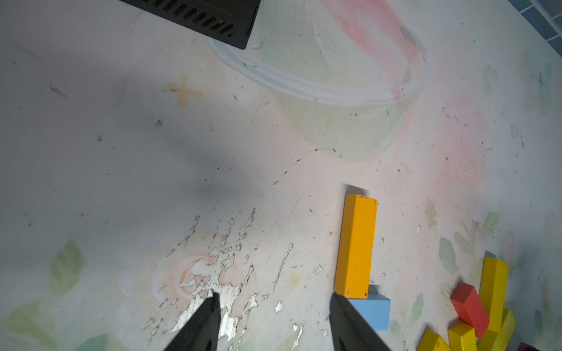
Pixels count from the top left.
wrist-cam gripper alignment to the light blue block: Right: 9.3 cm and down: 9.7 cm
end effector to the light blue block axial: 5.5 cm
